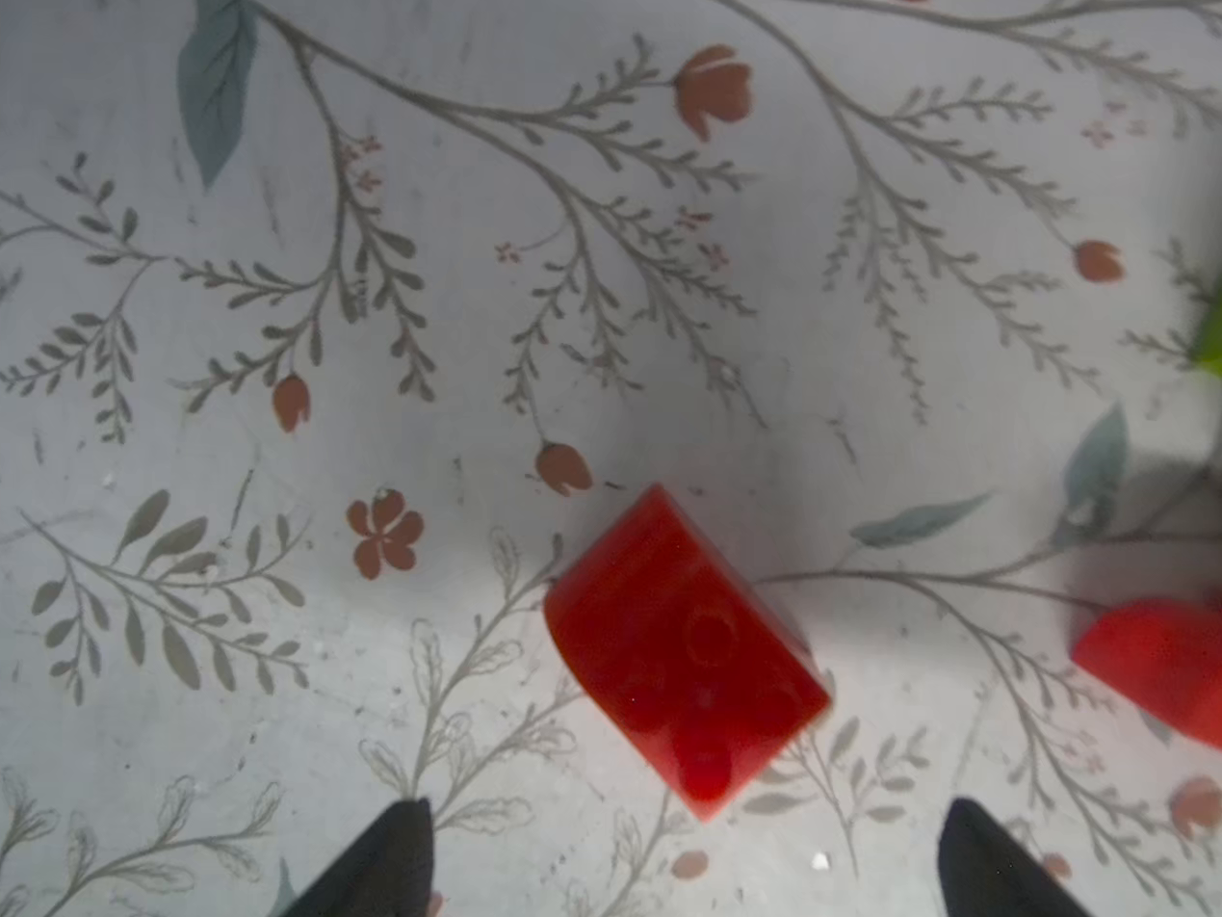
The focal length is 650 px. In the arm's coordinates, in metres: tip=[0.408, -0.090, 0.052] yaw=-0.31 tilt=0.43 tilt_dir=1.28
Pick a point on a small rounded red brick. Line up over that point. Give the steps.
Small rounded red brick: pixel (680, 653)
Where the gripper would land: (677, 765)
Gap right in the picture ~ 0.001 m
Gap up in the picture ~ 0.019 m
Picture right, in the arm's axes = (cos(yaw), sin(yaw)) = (cos(-0.31), sin(-0.31)) = (0.952, -0.305)
Picture up, in the arm's axes = (-sin(yaw), cos(yaw)) = (0.305, 0.952)
Move = gap right * picture right + gap up * picture up = 0.001 * (0.952, -0.305) + 0.019 * (0.305, 0.952) = (0.007, 0.018) m
New position = tip + move = (0.408, -0.090) + (0.007, 0.018) = (0.415, -0.072) m
Distance to move = sqrt(0.007**2 + 0.018**2) = 0.019 m
Lined up before the move (within 0.02 m)? 0.019 < 0.02, so yes
